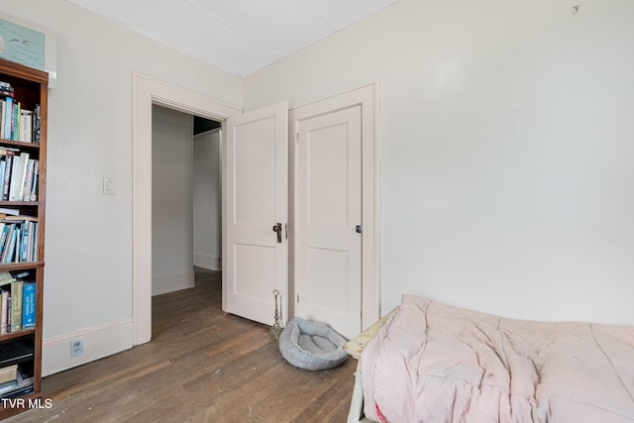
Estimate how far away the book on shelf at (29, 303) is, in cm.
147.9
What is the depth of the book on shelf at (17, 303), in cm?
145.5
